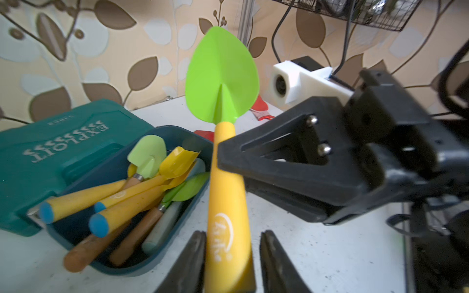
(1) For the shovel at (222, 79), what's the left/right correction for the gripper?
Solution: 1.1 cm left to line up with the shovel at (222, 79).
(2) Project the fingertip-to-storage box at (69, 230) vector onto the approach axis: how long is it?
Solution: Approximately 8.5 cm.
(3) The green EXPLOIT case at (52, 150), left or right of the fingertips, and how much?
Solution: For the green EXPLOIT case: 30.8 cm left.
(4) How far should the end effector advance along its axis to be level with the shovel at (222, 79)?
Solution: That'd be 10.8 cm.
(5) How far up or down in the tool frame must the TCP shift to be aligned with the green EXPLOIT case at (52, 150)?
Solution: The up/down offset of the green EXPLOIT case at (52, 150) from the tool axis, in the gripper frame, is 4.3 cm down.
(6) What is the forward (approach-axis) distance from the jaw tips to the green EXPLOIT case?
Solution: Roughly 18.3 cm ahead of the tips.
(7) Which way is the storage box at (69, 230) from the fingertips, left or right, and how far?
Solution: 22.0 cm left to line up with the storage box at (69, 230).
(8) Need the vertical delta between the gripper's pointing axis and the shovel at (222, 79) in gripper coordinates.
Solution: Approximately 7.0 cm up.
